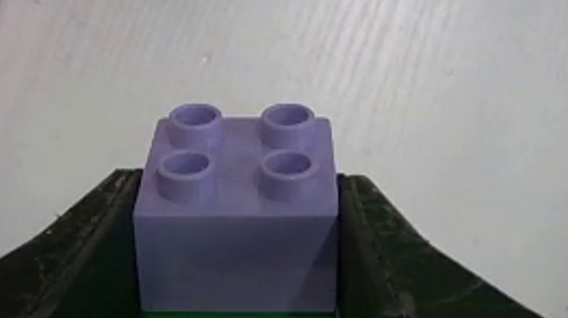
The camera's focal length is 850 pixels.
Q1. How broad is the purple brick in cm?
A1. 3.1 cm or so.

